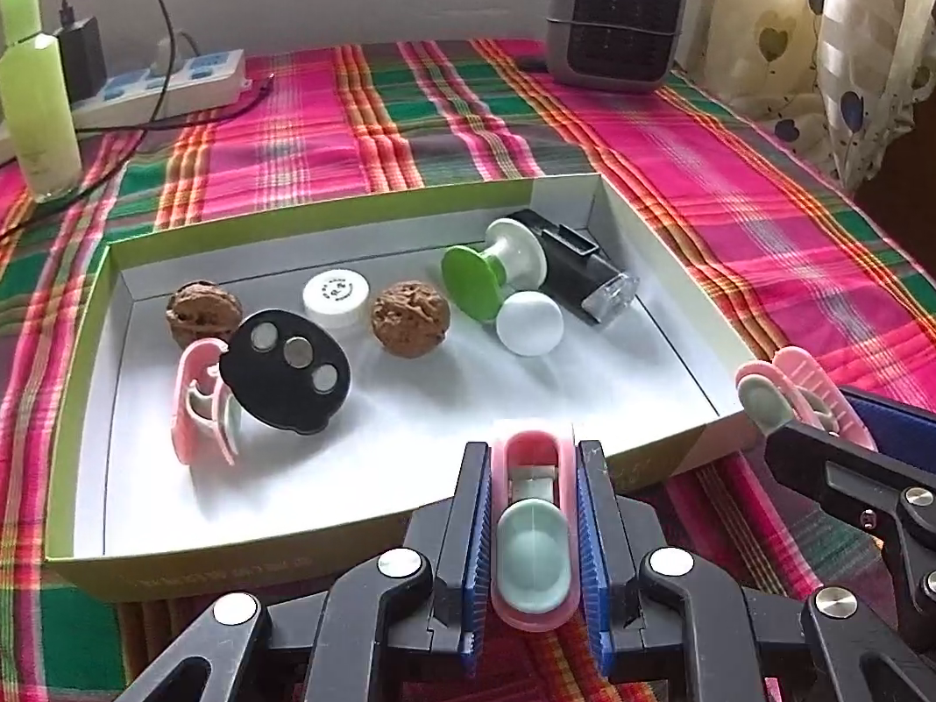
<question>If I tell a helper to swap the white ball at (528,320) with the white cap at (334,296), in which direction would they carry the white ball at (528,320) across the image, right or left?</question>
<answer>left</answer>
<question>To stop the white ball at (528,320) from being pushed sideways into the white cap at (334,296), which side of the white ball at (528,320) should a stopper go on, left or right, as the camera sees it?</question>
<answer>left</answer>
